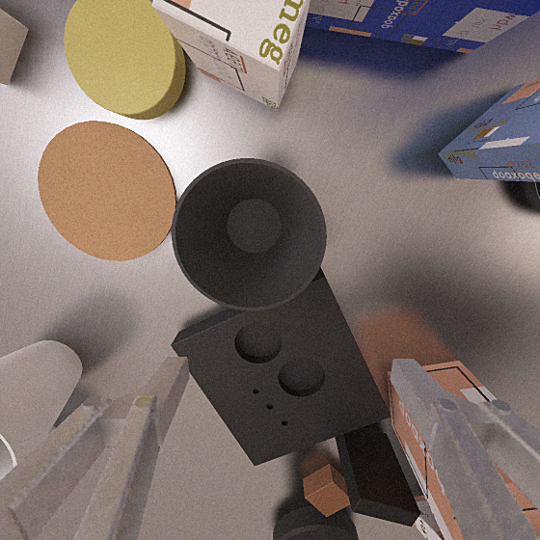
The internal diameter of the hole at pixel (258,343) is 3.5cm.
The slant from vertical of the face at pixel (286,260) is 29°.
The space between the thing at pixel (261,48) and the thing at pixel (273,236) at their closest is 3.2cm.
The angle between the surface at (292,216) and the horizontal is 59°.
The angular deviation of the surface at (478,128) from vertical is 0°.
